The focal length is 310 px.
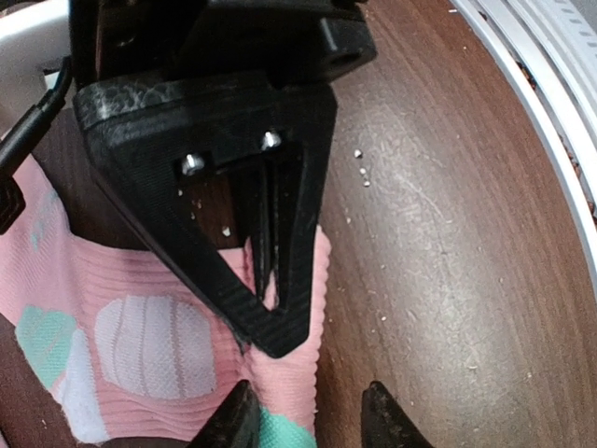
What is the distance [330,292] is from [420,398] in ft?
0.198

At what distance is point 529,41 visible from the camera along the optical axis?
141mm

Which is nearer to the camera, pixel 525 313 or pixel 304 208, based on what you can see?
pixel 304 208

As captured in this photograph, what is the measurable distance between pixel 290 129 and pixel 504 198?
0.109m

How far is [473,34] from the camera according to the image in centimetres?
14.4

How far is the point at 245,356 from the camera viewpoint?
0.099 metres

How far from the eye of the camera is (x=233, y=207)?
0.131 meters

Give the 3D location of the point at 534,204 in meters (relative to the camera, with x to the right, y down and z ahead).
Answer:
(0.111, -0.014, 0.125)

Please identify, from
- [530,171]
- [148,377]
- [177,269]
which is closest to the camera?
[177,269]

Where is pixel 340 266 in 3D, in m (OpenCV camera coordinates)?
(0.013, 0.013, 0.125)

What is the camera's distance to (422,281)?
0.122m

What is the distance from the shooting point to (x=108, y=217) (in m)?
0.133

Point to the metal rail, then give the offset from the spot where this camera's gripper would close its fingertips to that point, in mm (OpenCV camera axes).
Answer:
(550,84), offset (147, -143, 42)

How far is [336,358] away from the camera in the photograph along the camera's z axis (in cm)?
11.9

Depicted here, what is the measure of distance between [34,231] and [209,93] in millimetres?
137

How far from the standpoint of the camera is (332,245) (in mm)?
127

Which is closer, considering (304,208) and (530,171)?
(304,208)

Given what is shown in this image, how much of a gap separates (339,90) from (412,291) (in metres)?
0.098
